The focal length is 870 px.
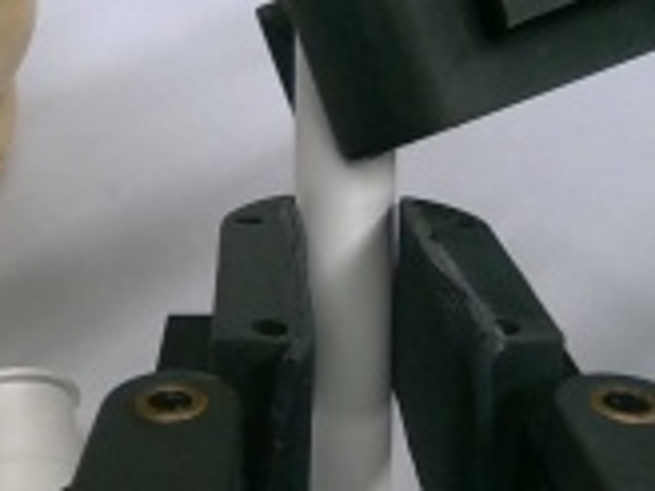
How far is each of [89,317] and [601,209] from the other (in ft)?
0.672

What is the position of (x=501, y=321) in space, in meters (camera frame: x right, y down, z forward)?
(0.016, 0.007, 0.080)

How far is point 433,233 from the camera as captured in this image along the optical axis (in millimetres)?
94

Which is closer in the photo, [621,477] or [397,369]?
[621,477]

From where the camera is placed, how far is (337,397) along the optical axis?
3.83 inches

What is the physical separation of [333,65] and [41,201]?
0.147 metres

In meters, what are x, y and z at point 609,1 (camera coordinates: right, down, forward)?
(0.032, -0.028, 0.101)

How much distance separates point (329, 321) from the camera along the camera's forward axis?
9.8cm

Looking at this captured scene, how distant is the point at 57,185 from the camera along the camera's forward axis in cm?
23.2

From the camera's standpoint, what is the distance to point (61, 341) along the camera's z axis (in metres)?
0.202

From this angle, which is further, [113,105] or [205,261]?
[113,105]

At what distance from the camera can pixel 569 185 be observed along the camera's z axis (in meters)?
0.334

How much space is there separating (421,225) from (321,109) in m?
0.017

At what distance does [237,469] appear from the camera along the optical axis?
0.213 feet

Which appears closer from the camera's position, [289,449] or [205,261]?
[289,449]

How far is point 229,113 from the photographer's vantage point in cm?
27.9

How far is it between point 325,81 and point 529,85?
2.3 cm
